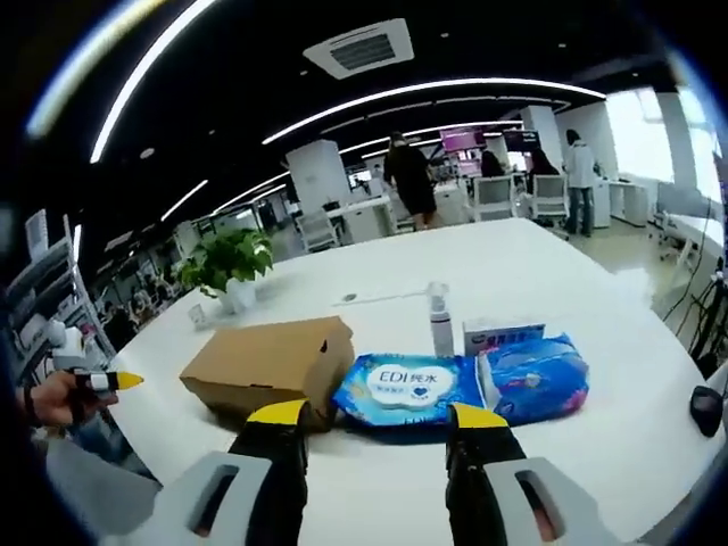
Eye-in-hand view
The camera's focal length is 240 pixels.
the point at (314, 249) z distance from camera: 347.2 cm
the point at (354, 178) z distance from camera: 587.0 cm
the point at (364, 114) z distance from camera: 436.0 cm
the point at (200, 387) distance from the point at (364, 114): 581.5 cm
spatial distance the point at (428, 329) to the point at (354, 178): 628.2 cm
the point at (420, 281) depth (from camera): 62.0 cm
